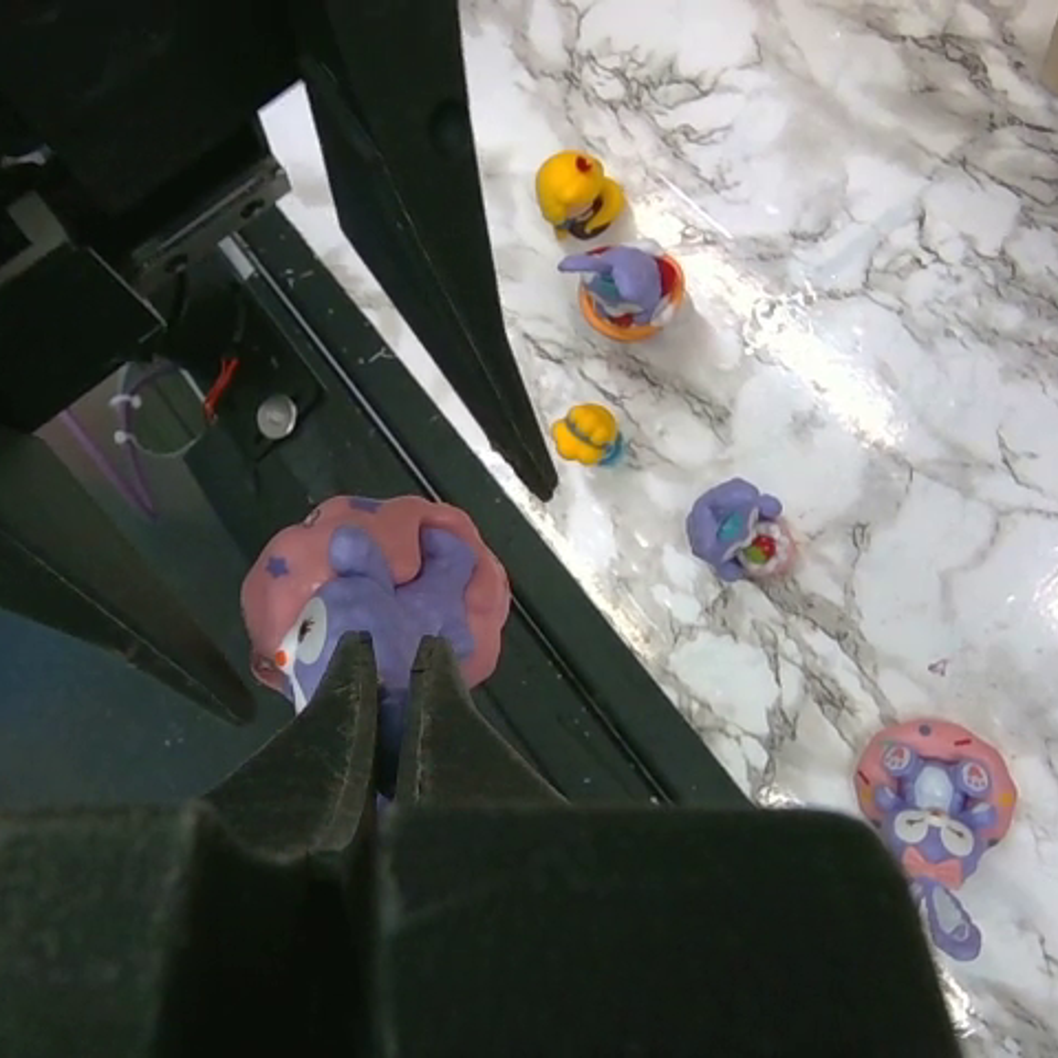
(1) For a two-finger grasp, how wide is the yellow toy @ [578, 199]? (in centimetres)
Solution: 3.6 cm
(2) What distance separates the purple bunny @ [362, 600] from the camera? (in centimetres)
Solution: 16.9 cm
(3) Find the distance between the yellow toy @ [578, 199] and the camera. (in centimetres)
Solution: 43.4 cm
